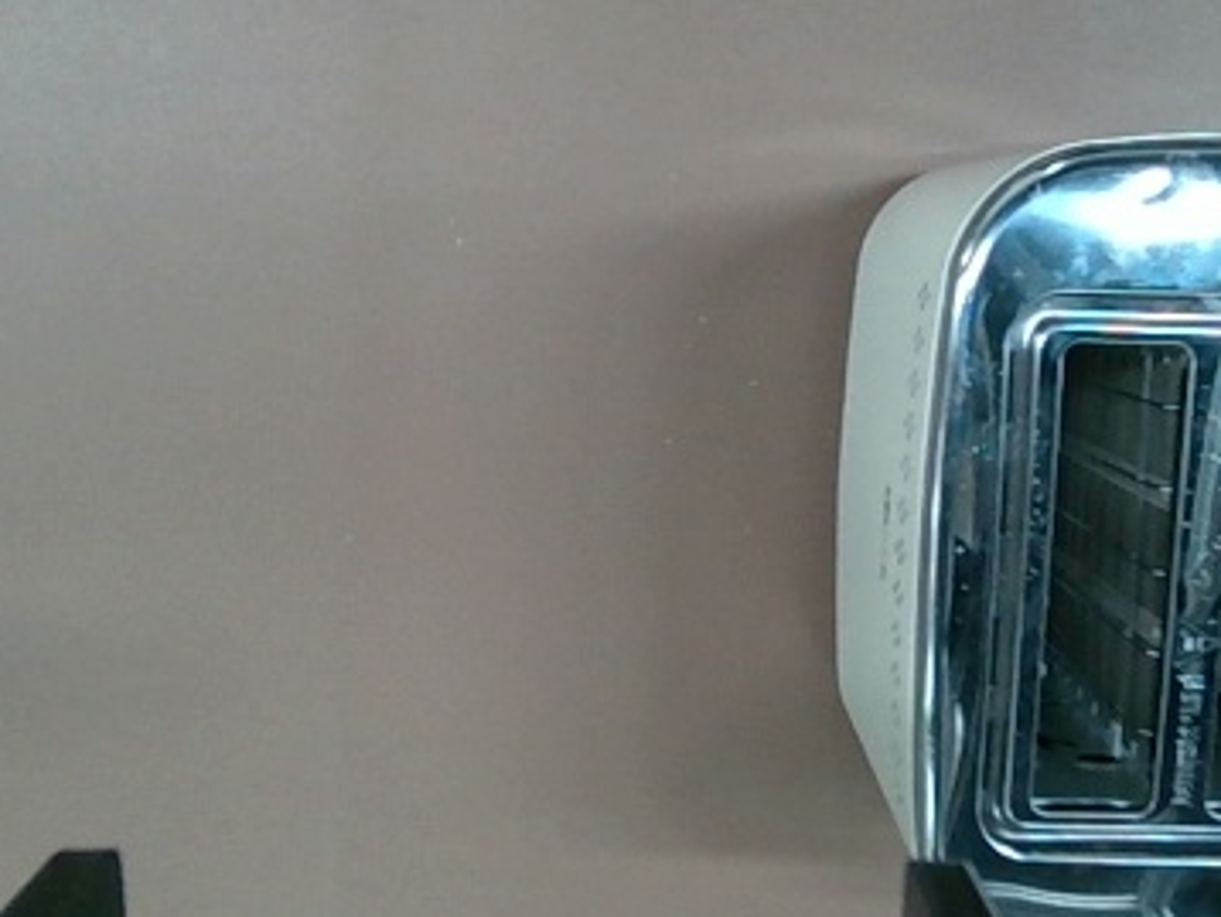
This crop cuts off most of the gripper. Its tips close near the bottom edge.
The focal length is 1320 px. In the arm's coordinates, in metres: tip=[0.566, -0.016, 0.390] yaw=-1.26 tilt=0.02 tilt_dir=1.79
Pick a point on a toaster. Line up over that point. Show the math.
Toaster: pixel (1185, 611)
Where the gripper would land: (600, 445)
Offset right in the picture ≈ 0.176 m
Offset up in the picture ≈ -0.028 m
Picture right, in the arm's axes = (cos(yaw), sin(yaw)) = (cos(-1.26), sin(-1.26)) = (0.306, -0.952)
Picture up, in the arm's axes = (-sin(yaw), cos(yaw)) = (0.952, 0.306)
Move = offset right × picture right + offset up × picture up = 0.176 × (0.306, -0.952) + (-0.028) × (0.952, 0.306) = (0.027, -0.176) m
New position = tip + move = (0.566, -0.016) + (0.027, -0.176) = (0.593, -0.192) m
Distance to move = √(0.027² + (-0.176)²) = 0.178 m
Lined up before moving (within 0.02 m)? 0.178 ≥ 0.02, so no
